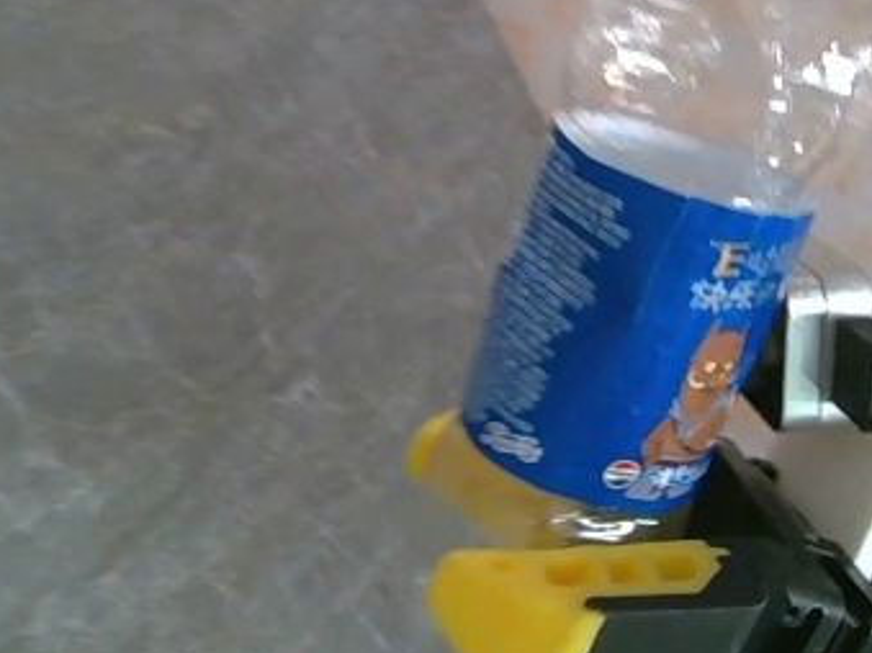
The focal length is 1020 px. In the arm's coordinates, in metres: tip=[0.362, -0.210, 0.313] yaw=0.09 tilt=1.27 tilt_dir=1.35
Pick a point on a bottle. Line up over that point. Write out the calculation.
Bottle: pixel (734, 47)
Spot straight below the gripper: left of the picture
Offset right in the picture ≈ 0.065 m
Offset up in the picture ≈ 0.114 m
Picture right, in the arm's axes = (cos(yaw), sin(yaw)) = (cos(0.09), sin(0.09)) = (0.996, 0.090)
Picture up, in the arm's axes = (-sin(yaw), cos(yaw)) = (-0.090, 0.996)
Move = offset right × picture right + offset up × picture up = 0.065 × (0.996, 0.090) + 0.114 × (-0.090, 0.996) = (0.054, 0.119) m
Goal = tip + move = (0.362, -0.210) + (0.054, 0.119) = (0.416, -0.091) m
Distance to move = √(0.054² + 0.119²) = 0.131 m
Lined up already (within 0.02 m)? 0.131 ≥ 0.02, so no
